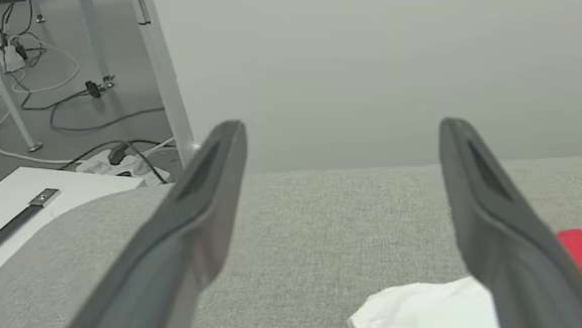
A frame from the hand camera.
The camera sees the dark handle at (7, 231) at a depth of 72.1 centimetres.
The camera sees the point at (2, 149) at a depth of 130.1 centimetres.
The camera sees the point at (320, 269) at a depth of 30.8 centimetres.
